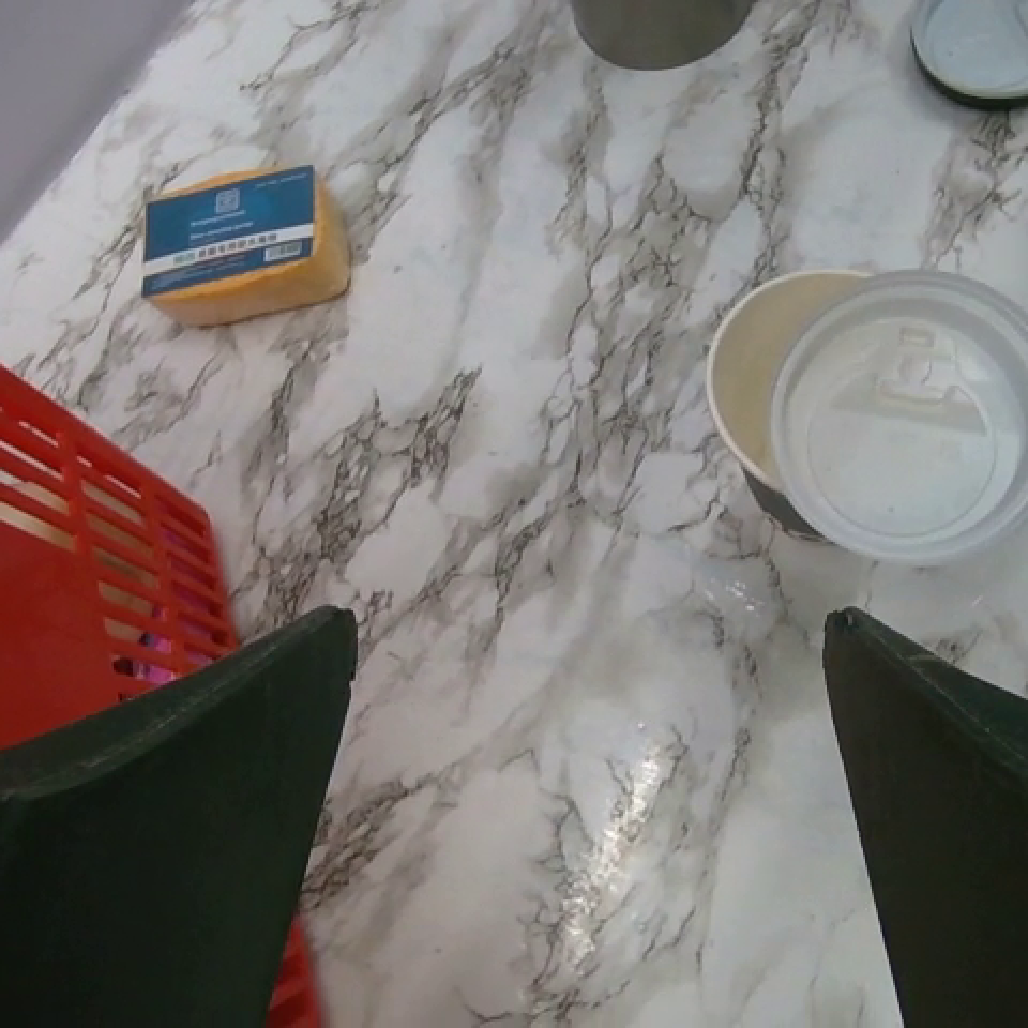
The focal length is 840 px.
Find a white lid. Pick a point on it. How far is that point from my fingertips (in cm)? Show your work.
Where the fingertips would meet: at (586, 630), depth ≈ 14.9 cm
White lid: at (919, 416), depth ≈ 26.9 cm
Forward = object depth - fingertip depth = 26.9 - 14.9 = 12.0 cm
Right of the fingertips ≈ 10.2 cm
Down from the fingertips ≈ -5.3 cm
Total distance = √(forward² + right² + down²) = √(12.0² + 10.2² + (-5.3)²) = 16.6 cm
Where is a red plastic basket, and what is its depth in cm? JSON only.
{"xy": [76, 572], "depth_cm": 29.8}
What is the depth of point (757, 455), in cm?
28.3
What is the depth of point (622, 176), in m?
0.45
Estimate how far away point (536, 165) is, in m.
0.46
